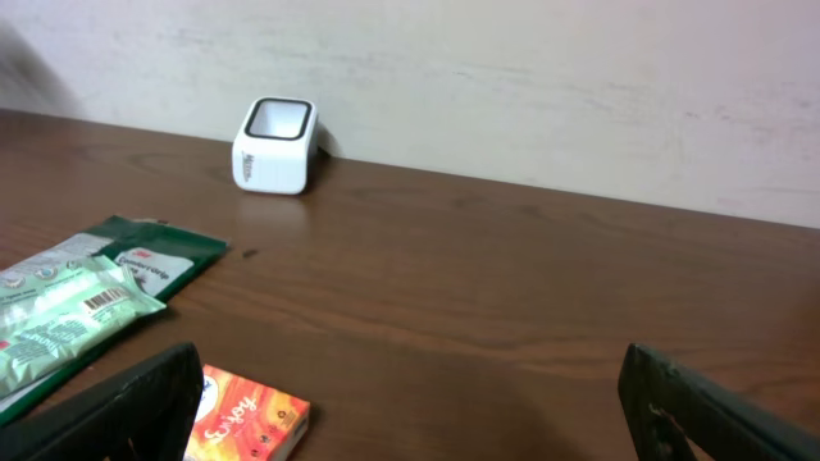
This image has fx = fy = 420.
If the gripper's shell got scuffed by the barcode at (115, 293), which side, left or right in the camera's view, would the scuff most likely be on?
Left
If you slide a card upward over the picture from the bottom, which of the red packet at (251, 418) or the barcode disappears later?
The barcode
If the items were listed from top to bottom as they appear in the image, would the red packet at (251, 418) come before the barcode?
No
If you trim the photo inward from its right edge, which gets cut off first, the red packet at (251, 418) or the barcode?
The red packet
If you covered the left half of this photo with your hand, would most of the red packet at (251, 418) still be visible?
No
